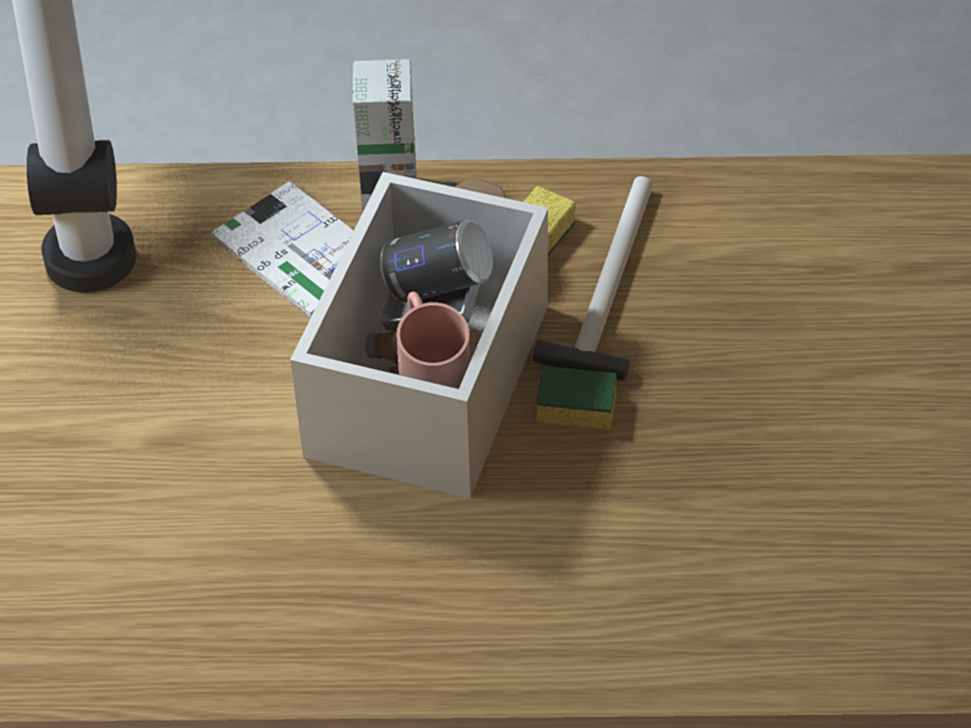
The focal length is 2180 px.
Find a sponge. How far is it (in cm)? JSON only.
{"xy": [576, 397], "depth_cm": 247.9}
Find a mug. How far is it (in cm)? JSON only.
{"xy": [433, 343], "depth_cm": 244.2}
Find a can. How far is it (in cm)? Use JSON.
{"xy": [436, 261], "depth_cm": 243.3}
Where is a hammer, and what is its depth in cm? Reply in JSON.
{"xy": [602, 298], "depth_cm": 259.3}
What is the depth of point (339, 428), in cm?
241.4
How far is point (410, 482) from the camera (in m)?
2.45
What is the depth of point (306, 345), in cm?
236.1
